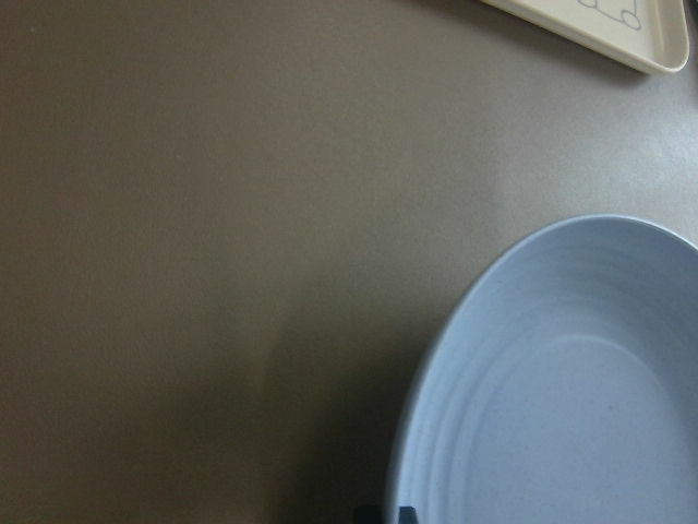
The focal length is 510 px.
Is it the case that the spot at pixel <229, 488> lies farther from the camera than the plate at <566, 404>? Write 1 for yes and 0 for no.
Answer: 0
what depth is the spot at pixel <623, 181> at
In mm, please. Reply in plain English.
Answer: The spot at pixel <623, 181> appears at a camera distance of 277mm.
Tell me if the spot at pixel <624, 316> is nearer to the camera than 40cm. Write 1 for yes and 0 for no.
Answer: 1
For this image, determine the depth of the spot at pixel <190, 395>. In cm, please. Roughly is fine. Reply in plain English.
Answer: The spot at pixel <190, 395> has a depth from the camera of 16cm.
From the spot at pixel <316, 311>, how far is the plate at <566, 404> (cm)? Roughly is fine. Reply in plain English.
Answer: The 3D distance between the spot at pixel <316, 311> and the plate at <566, 404> comes to 11cm.
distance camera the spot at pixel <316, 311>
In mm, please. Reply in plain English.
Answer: From the viewpoint of this photo, the spot at pixel <316, 311> is 184mm away.
